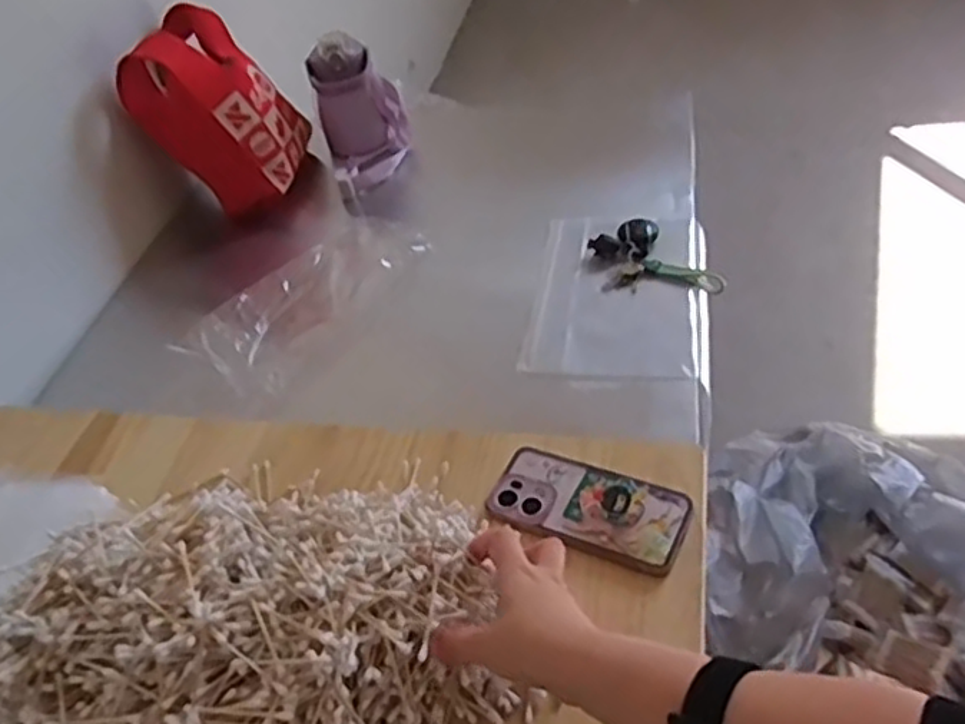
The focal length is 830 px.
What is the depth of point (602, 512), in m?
0.67
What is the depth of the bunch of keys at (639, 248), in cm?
99.1
